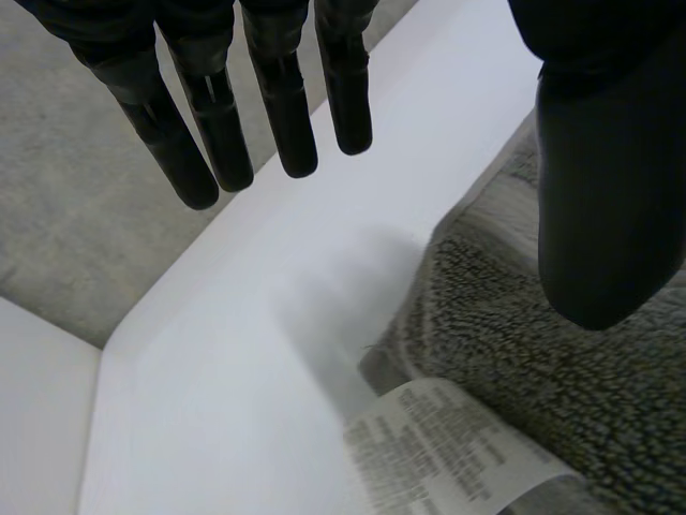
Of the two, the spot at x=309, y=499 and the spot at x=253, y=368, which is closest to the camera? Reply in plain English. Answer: Comparing how far the spot at x=309, y=499 and the spot at x=253, y=368 are from the camera, the nearer is the spot at x=309, y=499.
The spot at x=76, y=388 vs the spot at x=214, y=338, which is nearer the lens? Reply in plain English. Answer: Of the spot at x=76, y=388 and the spot at x=214, y=338, nearest the camera position is the spot at x=214, y=338.
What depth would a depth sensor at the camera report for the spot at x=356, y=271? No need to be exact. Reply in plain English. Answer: Looking through the camera, the spot at x=356, y=271 is about 11 inches away.
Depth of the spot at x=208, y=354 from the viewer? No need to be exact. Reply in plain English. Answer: Measured from the camera, the spot at x=208, y=354 is 13 inches away.
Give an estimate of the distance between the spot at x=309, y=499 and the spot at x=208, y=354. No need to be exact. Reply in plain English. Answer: The spot at x=208, y=354 lies at a distance from the spot at x=309, y=499 of about 7 inches.
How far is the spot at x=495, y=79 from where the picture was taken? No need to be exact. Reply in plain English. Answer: Along the camera's viewing axis, the spot at x=495, y=79 is 13 inches out.
